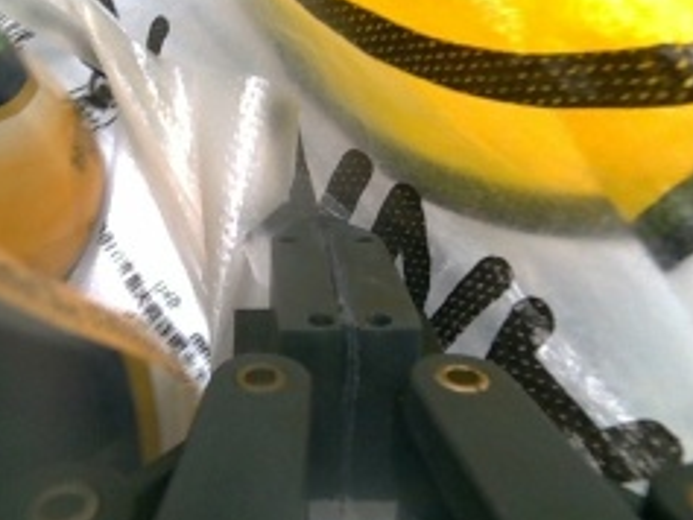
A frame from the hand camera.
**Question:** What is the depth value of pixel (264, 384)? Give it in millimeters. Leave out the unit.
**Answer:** 73

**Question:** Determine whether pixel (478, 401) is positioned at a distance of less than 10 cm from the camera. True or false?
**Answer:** true

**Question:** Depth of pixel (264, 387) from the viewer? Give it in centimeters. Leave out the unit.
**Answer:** 7.3

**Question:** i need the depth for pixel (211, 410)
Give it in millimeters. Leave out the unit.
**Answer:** 65

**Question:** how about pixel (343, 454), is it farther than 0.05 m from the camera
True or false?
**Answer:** true

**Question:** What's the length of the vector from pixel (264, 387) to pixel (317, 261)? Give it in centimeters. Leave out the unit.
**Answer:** 2.7

